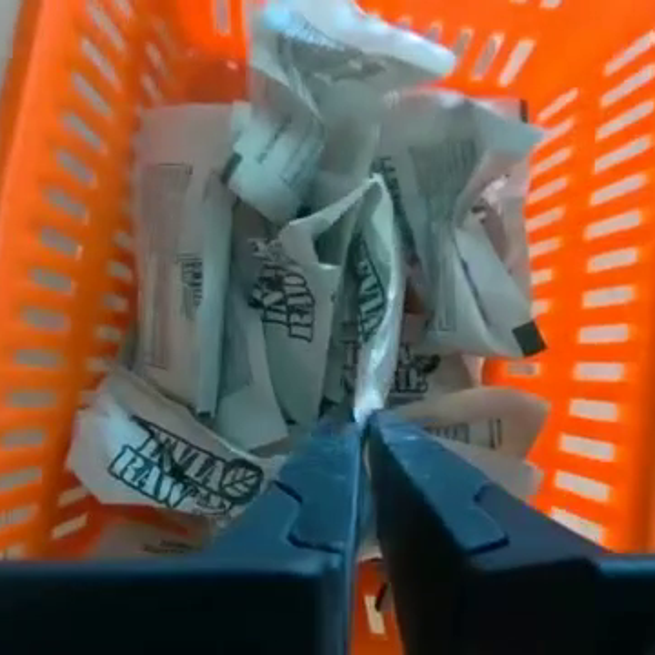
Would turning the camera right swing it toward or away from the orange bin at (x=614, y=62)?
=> toward
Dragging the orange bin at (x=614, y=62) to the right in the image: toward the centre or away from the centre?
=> away from the centre
